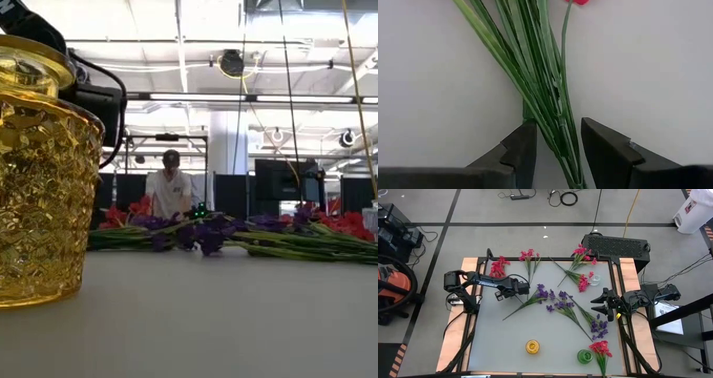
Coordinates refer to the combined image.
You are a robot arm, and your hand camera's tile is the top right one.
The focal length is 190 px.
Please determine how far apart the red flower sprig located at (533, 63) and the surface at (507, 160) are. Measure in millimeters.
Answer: 65 millimeters.
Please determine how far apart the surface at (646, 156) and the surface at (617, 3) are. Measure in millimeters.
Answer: 105 millimeters.
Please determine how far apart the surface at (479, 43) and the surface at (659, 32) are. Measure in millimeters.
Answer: 119 millimeters.
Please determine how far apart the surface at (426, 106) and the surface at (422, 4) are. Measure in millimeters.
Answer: 68 millimeters.
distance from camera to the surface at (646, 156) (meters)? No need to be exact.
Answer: 0.06 meters.
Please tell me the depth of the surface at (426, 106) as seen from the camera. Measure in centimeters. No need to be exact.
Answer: 12 centimeters.
